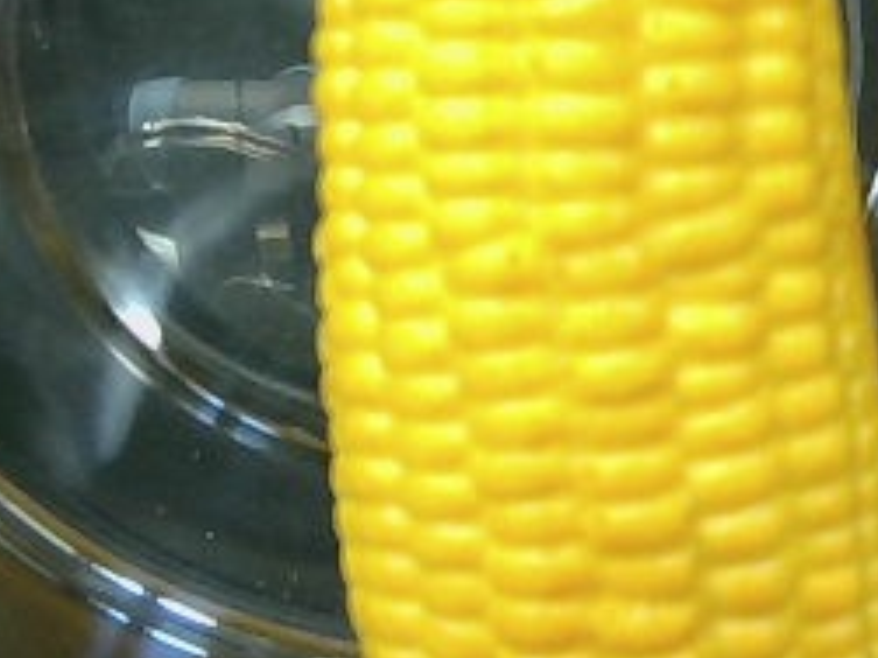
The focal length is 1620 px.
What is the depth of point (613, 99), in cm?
11.9
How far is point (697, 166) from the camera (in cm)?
12.1
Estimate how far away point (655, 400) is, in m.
0.124
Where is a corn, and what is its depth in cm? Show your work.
Position in the image: (617, 488)
Edges: (318, 250), (857, 189)
Apparent size = √((857 − 318)² + (250 − 189)²) = 542 px
Real size ≈ 4.4 cm
Depth = focal length × real size ÷ apparent size = 1620 × 4.4 ÷ 542 = 13.2 cm
